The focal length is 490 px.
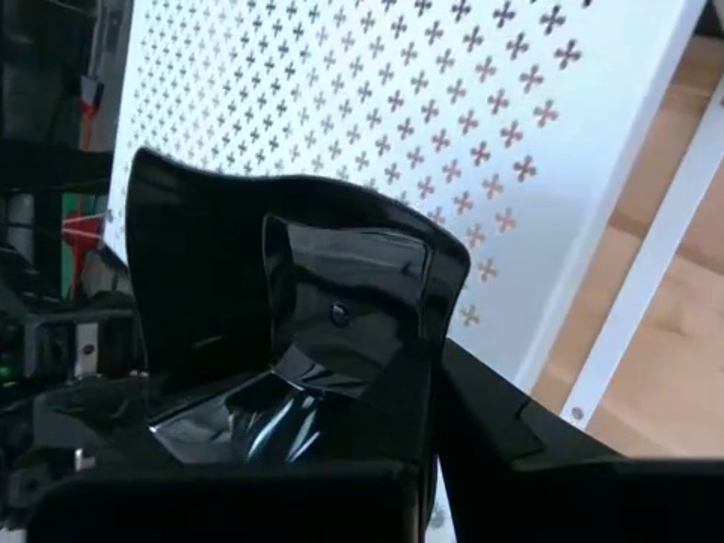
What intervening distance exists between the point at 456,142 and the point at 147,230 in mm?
97

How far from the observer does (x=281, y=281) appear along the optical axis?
0.13 meters

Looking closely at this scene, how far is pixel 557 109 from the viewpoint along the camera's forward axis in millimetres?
133

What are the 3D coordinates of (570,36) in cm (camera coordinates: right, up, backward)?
(5.7, 6.4, -13.0)

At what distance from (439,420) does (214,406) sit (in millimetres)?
73

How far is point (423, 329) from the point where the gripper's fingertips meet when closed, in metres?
0.006

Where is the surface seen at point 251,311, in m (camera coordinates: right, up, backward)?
(-0.029, -0.011, -0.132)

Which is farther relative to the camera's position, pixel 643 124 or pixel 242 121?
pixel 242 121

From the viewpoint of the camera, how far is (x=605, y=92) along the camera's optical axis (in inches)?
4.88

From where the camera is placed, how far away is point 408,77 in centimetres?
17.1

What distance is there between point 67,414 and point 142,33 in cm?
23.9

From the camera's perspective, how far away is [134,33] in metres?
0.33

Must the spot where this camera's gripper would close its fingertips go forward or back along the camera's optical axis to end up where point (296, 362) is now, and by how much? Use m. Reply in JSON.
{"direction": "forward", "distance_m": 0.021}

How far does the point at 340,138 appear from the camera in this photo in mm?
197

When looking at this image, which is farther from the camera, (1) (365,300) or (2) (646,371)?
(2) (646,371)

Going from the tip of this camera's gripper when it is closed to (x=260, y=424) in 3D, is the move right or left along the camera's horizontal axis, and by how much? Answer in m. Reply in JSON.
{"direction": "left", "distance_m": 0.042}

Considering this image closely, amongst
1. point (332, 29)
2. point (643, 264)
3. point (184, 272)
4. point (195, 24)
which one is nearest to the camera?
point (184, 272)

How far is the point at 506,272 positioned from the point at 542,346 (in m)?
0.02

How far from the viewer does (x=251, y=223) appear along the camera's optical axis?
0.12 meters

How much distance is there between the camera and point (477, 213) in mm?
153

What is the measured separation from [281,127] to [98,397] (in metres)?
0.19

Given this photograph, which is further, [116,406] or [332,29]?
[116,406]

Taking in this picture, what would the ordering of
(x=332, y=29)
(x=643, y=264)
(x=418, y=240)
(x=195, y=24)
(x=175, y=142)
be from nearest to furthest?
(x=418, y=240), (x=332, y=29), (x=643, y=264), (x=195, y=24), (x=175, y=142)

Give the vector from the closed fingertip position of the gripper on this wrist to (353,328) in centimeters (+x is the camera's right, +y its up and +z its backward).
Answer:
(-1.8, 0.5, -1.0)

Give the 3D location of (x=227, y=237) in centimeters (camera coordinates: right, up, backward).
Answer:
(-3.5, 0.9, -12.8)

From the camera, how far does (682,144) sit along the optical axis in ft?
0.74
